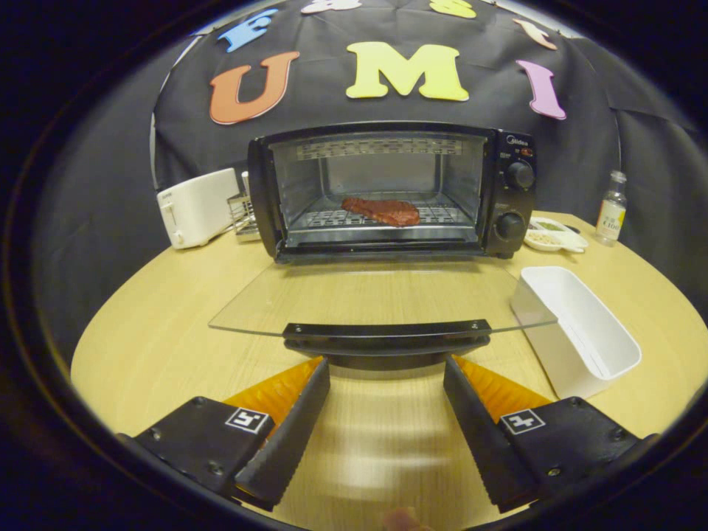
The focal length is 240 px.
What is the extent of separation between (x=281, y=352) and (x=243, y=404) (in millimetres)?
103

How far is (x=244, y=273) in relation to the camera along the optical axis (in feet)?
1.062

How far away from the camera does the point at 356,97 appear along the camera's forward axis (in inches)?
19.45

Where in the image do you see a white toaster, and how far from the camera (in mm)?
(196, 206), 413 mm

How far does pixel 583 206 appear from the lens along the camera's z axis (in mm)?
535

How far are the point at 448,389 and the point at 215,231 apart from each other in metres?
0.560

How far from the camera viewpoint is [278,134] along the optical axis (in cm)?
22.7

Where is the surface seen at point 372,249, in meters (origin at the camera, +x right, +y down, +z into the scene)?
(0.021, -0.022, 0.285)

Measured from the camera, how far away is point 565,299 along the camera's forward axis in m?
0.166

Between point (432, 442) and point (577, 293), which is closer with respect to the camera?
point (432, 442)

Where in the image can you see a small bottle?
(611, 209)

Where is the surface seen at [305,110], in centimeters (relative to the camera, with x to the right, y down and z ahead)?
(-16.0, -49.7, 51.7)

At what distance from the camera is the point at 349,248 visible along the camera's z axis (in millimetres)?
288

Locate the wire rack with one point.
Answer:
[447,215]

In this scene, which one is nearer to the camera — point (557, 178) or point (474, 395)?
point (474, 395)

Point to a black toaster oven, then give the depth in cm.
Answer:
(514, 195), 21.9 cm

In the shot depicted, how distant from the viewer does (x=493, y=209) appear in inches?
9.28

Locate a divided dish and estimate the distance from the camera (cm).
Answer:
(556, 236), 31.4 cm

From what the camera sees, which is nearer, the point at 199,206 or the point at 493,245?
the point at 493,245

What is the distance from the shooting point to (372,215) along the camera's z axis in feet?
1.024

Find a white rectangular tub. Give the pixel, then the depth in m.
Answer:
(580, 328), 0.139 m

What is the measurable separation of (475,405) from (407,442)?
0.063 meters

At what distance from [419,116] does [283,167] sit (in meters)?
0.476
